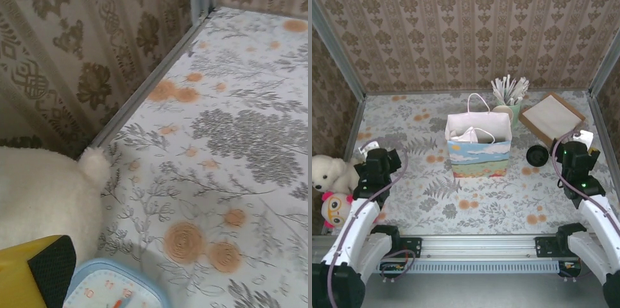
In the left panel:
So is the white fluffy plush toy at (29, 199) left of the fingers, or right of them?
Going by the photo, left.
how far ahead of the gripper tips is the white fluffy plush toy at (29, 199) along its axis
7.3 centimeters from the fingertips.
